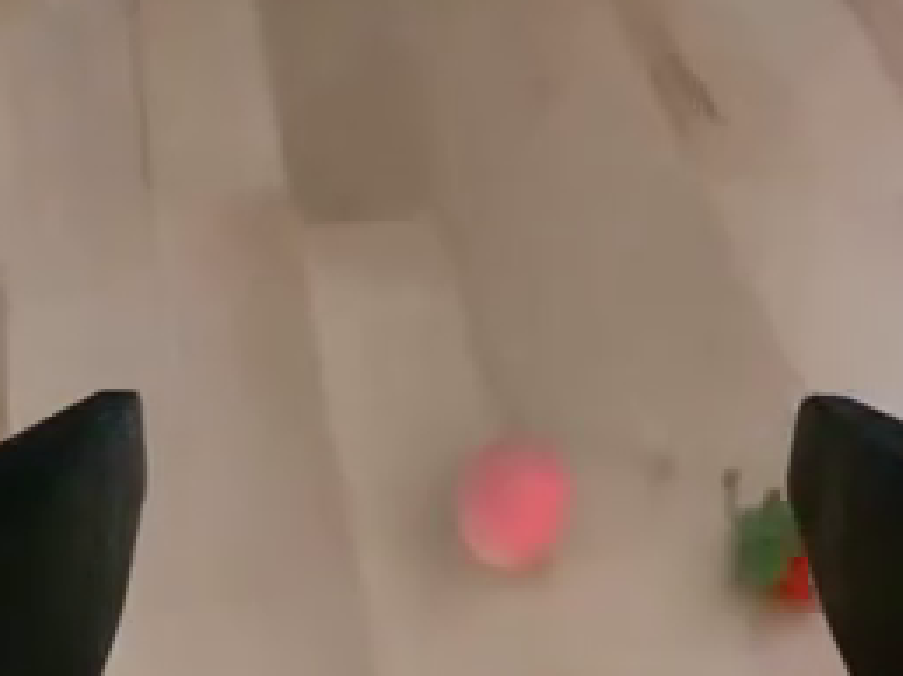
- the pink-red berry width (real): 1.1 inches.
